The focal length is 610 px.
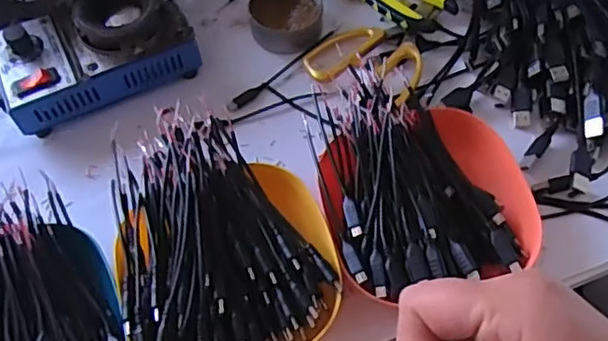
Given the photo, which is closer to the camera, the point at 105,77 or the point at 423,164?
the point at 423,164

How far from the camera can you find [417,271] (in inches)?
14.76

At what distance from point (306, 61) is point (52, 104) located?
0.200 meters

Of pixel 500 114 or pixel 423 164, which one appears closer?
pixel 423 164

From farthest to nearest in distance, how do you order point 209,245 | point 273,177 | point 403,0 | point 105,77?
point 403,0
point 105,77
point 273,177
point 209,245

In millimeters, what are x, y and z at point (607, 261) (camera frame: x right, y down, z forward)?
(209, 63, 413)

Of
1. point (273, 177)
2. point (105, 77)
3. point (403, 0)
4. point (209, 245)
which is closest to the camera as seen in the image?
point (209, 245)

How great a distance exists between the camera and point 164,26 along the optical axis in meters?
0.488

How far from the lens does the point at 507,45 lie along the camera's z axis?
0.471 metres

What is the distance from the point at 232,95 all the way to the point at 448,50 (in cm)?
18.7

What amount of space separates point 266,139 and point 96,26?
0.158 meters

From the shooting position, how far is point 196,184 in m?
0.401

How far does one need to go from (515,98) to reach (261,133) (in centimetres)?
20.3

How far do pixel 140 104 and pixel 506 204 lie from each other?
0.298m

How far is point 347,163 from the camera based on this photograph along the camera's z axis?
42.5 centimetres

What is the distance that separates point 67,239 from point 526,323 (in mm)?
305

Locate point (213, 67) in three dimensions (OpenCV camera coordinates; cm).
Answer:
(-7.7, -8.8, 51.6)

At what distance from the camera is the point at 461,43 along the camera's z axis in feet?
1.659

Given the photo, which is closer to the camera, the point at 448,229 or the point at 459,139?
the point at 448,229

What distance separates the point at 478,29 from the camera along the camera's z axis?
0.508 m

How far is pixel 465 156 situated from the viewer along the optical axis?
438 millimetres

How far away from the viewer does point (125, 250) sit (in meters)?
0.399

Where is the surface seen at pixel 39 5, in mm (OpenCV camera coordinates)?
(-232, -145, 538)
